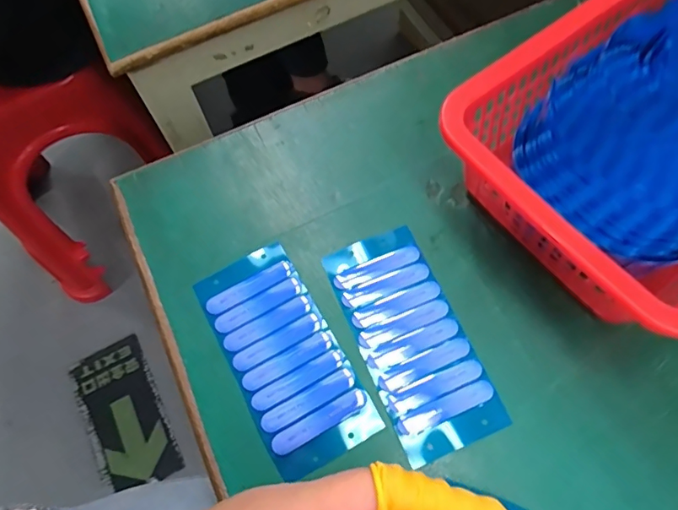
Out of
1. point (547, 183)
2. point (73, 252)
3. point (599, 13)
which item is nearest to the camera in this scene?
point (547, 183)

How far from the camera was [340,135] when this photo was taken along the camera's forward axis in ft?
1.063

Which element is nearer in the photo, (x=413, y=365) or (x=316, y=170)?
(x=413, y=365)

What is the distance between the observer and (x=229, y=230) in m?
0.300

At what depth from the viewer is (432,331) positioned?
26.7 centimetres

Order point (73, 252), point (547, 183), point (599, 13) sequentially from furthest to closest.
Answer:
point (73, 252) > point (599, 13) > point (547, 183)

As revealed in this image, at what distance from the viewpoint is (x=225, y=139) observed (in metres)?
0.328

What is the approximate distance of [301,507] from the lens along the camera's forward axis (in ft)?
0.536

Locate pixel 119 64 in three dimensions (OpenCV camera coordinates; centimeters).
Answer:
(-15.8, -13.7, 36.2)

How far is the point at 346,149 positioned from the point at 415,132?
45mm

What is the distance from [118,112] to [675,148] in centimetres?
80.2

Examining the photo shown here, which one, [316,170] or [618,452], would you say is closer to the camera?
[618,452]

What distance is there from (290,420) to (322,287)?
0.239 feet

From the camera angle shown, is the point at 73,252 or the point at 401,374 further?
the point at 73,252

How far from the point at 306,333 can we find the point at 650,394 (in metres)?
0.177

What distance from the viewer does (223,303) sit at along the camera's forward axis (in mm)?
278

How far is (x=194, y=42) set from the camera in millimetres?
381

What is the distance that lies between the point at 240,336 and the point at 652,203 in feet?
0.698

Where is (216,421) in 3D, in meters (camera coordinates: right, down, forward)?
(-0.061, 0.083, 0.251)

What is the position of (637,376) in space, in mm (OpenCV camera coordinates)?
(151, 61, 255)

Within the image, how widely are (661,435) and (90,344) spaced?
1130 millimetres

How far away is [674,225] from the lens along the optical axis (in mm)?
228

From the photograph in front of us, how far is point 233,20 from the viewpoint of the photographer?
0.381m
